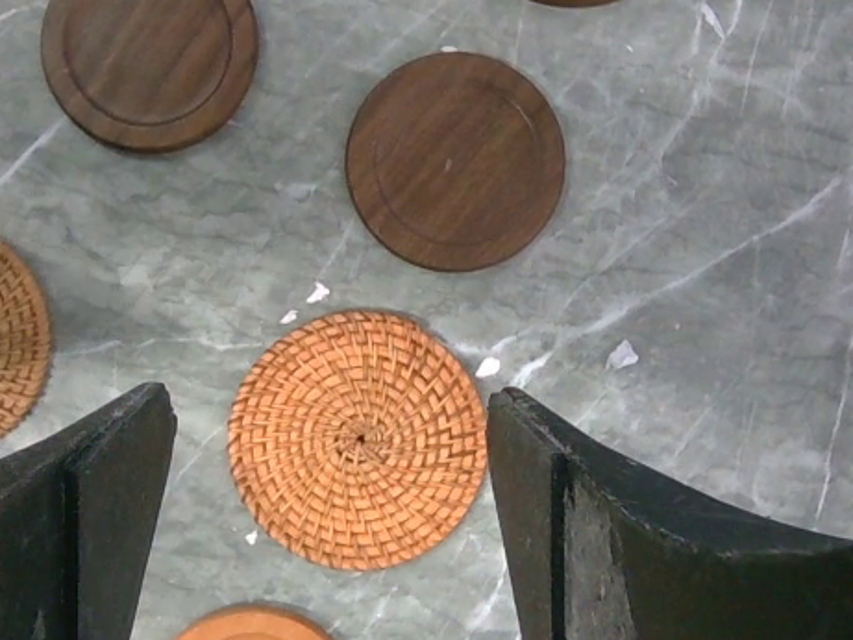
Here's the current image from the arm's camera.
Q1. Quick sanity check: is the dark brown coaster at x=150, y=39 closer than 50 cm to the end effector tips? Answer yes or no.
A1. yes

